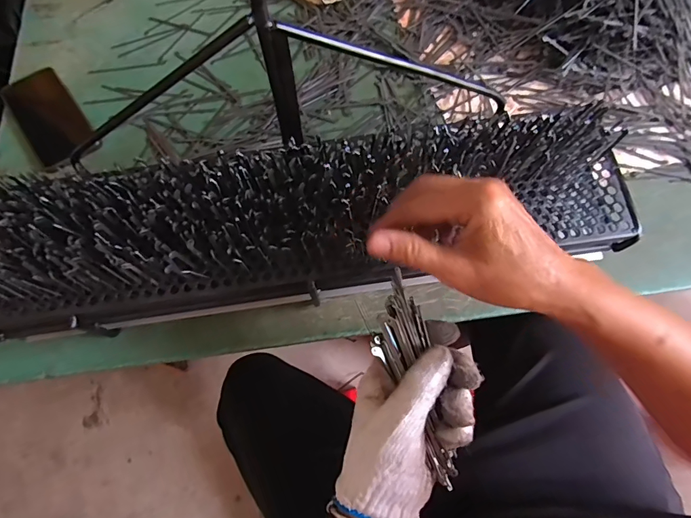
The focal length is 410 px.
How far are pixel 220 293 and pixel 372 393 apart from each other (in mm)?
163

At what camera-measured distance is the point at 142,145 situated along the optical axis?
0.53 metres

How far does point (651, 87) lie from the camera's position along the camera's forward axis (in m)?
0.54

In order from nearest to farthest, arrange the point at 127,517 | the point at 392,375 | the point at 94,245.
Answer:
the point at 392,375 < the point at 94,245 < the point at 127,517

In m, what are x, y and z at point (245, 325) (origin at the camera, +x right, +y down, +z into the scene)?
(-0.107, 0.072, 0.440)

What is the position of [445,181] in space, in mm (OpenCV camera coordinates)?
(65, -50, 267)

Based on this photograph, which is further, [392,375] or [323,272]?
[323,272]

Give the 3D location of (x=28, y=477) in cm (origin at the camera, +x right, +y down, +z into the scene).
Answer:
(-72.5, 50.1, 92.5)

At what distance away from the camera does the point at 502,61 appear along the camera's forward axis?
56.6cm

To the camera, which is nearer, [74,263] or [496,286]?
[496,286]

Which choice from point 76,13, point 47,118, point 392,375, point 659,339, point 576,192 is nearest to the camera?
point 659,339

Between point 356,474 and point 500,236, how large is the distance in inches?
7.21

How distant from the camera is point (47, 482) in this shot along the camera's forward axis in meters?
0.93

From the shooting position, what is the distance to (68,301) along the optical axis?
1.161 feet

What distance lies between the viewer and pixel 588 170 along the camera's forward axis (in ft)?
1.30

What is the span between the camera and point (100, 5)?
627 mm

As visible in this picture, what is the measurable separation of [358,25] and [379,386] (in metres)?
0.52

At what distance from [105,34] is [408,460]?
70.1cm

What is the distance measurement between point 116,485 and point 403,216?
1.03 m

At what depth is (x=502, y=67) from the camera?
56.3cm

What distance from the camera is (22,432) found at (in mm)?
950

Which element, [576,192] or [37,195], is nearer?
[37,195]

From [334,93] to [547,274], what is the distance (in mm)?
407
